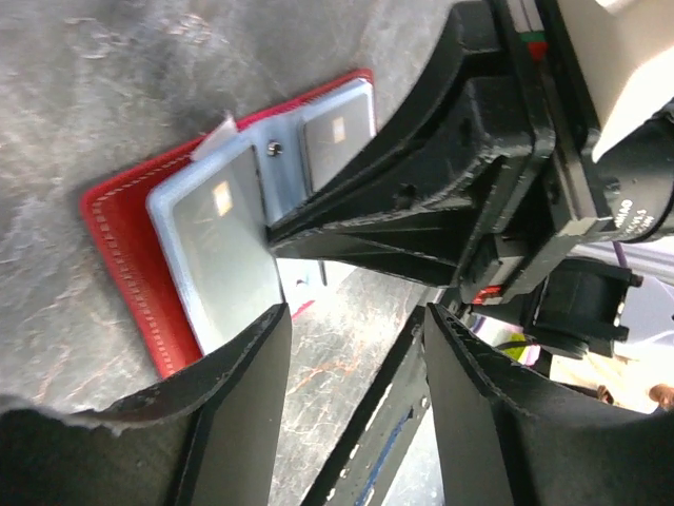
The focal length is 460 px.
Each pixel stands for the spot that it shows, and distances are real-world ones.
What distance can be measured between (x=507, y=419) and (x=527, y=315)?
381 millimetres

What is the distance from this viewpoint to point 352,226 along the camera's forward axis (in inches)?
6.83

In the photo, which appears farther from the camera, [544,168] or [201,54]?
[201,54]

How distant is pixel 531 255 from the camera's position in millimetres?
143

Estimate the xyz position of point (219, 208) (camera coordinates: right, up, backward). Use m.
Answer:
(-0.043, 0.017, -0.172)

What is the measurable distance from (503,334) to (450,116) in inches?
20.97

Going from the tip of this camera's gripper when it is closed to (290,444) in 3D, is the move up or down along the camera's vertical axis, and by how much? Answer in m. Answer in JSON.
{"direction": "down", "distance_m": 0.093}

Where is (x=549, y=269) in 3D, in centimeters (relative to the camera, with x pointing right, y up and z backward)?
(7.1, -0.5, -14.9)

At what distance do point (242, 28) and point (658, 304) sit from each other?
0.363 m

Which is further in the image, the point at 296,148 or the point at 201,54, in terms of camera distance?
the point at 296,148

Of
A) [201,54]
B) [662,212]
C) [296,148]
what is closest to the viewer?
[662,212]

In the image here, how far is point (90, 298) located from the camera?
14.7cm

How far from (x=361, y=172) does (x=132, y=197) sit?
3.00 inches

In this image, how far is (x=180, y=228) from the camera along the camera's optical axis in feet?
0.520

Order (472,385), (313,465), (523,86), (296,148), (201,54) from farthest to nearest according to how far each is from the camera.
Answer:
(313,465) → (296,148) → (201,54) → (523,86) → (472,385)

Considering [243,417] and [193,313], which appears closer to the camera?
[243,417]

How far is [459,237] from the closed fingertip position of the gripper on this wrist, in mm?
51

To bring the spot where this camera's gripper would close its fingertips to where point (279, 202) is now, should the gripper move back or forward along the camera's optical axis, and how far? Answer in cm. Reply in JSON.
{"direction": "forward", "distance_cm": 5.4}

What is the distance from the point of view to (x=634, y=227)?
0.142 metres

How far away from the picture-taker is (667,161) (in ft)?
0.426

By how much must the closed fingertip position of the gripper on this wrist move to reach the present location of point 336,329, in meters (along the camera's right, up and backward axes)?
(-0.007, -0.028, -0.131)

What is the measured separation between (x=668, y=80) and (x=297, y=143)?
0.144 metres

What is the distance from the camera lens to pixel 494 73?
0.122m

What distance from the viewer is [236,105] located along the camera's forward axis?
17.5cm

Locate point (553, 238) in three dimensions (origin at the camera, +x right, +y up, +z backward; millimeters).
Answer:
(61, 4, -125)

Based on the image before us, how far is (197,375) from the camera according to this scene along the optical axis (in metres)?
0.089

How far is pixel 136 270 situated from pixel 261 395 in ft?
0.265
